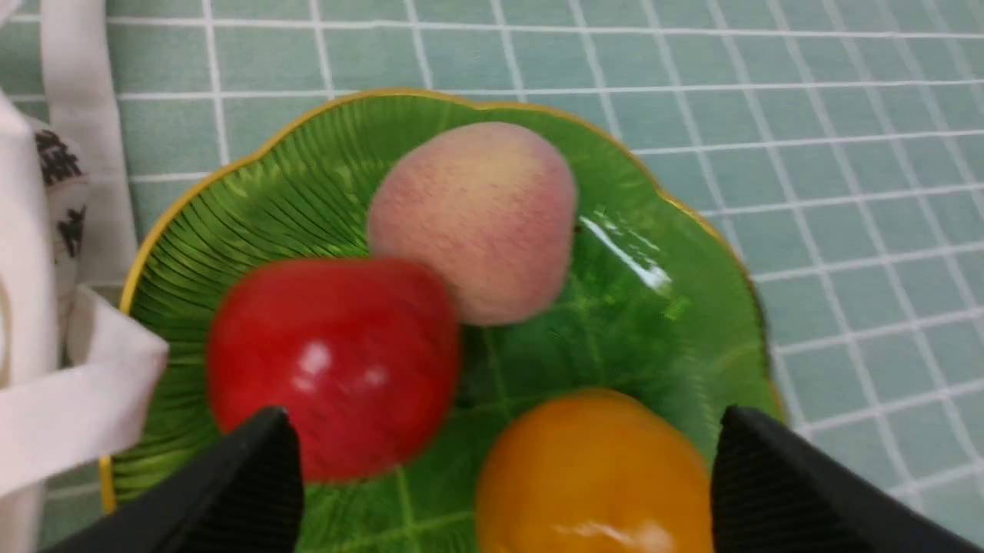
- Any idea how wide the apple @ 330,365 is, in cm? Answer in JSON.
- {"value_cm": 7.3}
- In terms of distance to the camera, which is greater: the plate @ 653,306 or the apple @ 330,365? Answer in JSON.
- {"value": "plate"}
